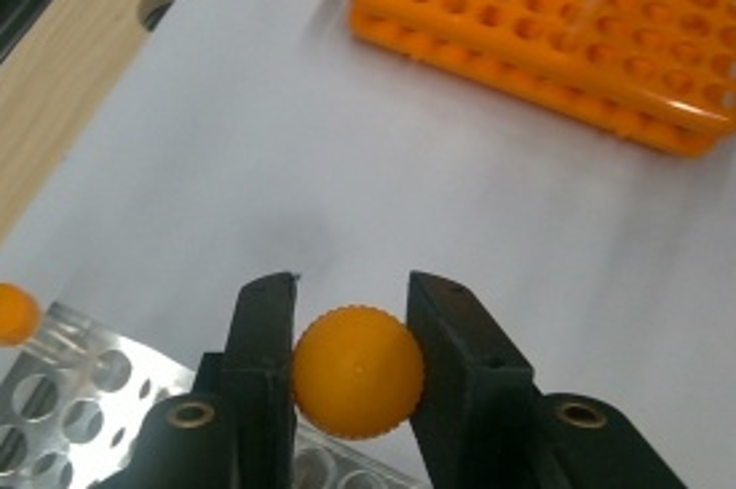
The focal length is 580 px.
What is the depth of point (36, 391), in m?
0.25
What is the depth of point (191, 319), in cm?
33.1
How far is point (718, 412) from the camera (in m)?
0.32
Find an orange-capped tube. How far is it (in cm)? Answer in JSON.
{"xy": [359, 372], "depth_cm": 8.4}
